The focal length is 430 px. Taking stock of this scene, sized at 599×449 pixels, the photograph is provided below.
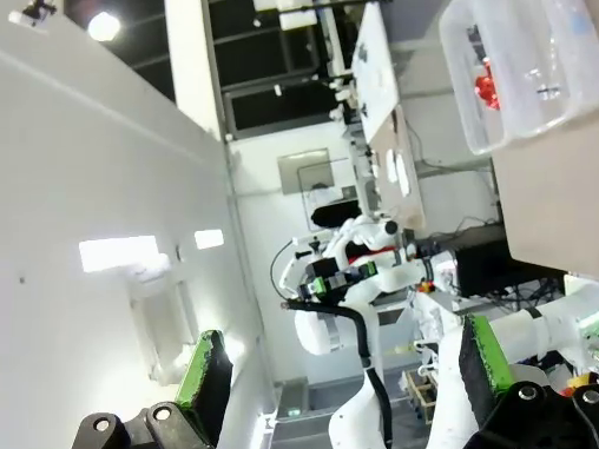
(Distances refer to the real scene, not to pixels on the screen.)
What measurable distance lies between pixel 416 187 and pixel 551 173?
87.8cm

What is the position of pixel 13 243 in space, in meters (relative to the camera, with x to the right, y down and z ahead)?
(-1.144, 0.070, 1.445)

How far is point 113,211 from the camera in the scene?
2.254 m

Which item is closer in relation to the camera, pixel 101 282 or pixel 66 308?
pixel 66 308

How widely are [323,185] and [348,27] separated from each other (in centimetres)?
165.5

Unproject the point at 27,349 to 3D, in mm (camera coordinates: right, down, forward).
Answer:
(-1066, 476, 1385)

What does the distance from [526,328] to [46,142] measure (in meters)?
2.021

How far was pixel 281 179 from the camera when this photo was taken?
4547 millimetres

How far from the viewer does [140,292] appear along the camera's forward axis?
2345 millimetres

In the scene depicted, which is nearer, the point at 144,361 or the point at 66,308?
the point at 66,308

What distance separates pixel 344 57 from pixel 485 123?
290.9 centimetres

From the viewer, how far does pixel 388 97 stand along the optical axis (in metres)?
1.683

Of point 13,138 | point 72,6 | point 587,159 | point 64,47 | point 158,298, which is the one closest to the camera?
point 587,159

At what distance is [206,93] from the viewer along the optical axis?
14.133 ft

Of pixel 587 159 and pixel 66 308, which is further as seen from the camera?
pixel 66 308

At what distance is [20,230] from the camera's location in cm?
149.7

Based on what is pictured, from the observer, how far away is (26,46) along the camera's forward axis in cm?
163.2

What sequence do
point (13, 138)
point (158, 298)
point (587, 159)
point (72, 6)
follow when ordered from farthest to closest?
point (72, 6), point (158, 298), point (13, 138), point (587, 159)

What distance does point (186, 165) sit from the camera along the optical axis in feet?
11.298

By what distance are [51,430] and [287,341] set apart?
11.347 ft

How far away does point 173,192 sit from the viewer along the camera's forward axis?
10.137 ft

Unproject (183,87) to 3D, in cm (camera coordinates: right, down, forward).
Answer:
(-125.3, -145.4, 431.8)

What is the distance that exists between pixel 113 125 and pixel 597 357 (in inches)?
101.86
